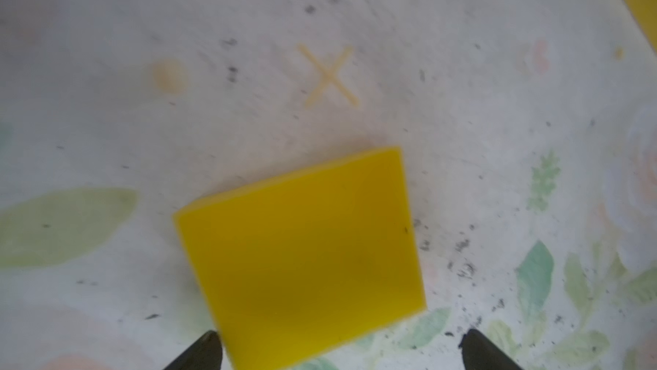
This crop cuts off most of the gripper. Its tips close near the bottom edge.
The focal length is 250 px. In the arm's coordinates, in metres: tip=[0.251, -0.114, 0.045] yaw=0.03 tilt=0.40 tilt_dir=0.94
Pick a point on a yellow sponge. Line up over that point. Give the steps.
Yellow sponge: pixel (277, 304)
Where the gripper would land: (333, 326)
Error right in the picture ≈ -0.024 m
Error up in the picture ≈ 0.014 m
Picture right, in the arm's axes = (cos(yaw), sin(yaw)) = (cos(0.03), sin(0.03)) = (1.000, 0.030)
Picture up, in the arm's axes = (-sin(yaw), cos(yaw)) = (-0.030, 1.000)
Move = error right × picture right + error up × picture up = -0.024 × (1.000, 0.030) + 0.014 × (-0.030, 1.000) = (-0.024, 0.013) m
Target = tip + move = (0.251, -0.114) + (-0.024, 0.013) = (0.227, -0.101) m
Distance to move = √((-0.024)² + 0.013²) = 0.027 m
Lined up before the move (within 0.02 m)? 0.027 ≥ 0.02, so no
